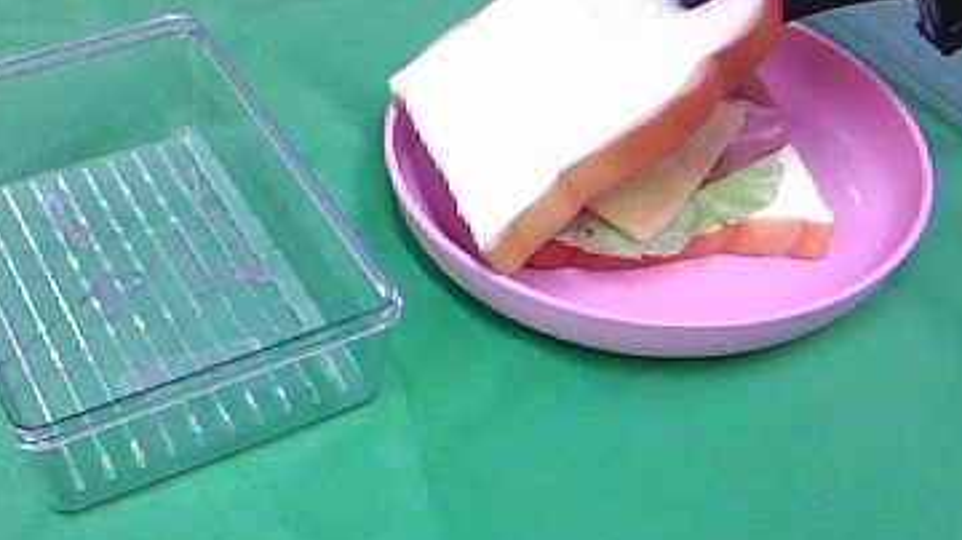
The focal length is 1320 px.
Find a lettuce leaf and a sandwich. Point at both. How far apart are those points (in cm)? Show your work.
Lettuce leaf: pixel (741, 193), depth ≈ 50.7 cm
Sandwich: pixel (597, 121), depth ≈ 46.5 cm
Difference across the image ≈ 6.6 cm
Depth difference = 50.7 − 46.5 = 4.2 cm
Total distance = √(difference across the image² + depth difference²) = √(6.6² + 4.2²) = 7.8 cm
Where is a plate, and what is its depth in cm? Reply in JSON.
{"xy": [717, 306], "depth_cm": 49.7}
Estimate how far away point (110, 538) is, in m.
0.432
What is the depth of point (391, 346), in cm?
48.8
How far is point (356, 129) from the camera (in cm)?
57.1
